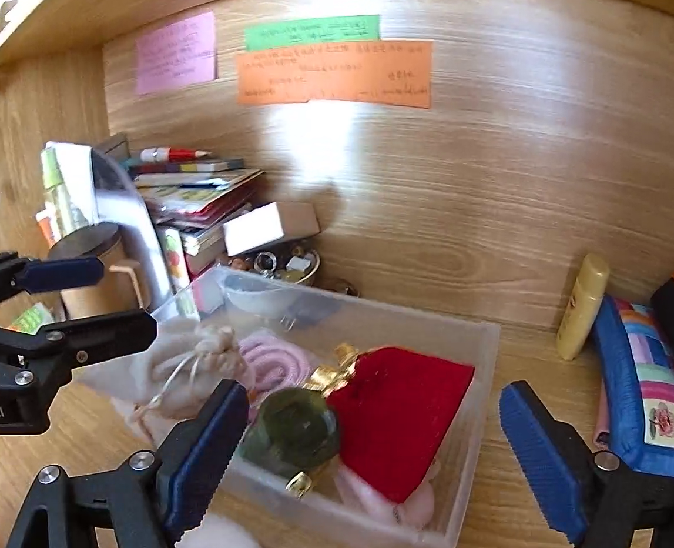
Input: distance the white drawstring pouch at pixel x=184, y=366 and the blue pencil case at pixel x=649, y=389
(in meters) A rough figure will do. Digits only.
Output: 0.31
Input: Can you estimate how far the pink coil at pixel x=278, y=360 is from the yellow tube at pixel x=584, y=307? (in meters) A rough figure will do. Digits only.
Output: 0.27
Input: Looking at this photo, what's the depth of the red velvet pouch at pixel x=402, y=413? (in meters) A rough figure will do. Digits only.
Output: 0.17
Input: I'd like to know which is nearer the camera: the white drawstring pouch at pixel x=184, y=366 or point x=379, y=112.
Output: white drawstring pouch at pixel x=184, y=366
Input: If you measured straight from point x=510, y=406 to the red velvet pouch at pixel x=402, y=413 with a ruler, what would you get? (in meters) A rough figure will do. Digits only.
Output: 0.08
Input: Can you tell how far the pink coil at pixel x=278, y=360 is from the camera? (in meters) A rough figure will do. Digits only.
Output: 0.29
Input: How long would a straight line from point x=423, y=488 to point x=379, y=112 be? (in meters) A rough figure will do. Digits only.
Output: 0.31
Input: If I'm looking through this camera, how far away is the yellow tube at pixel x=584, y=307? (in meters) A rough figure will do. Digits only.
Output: 0.27
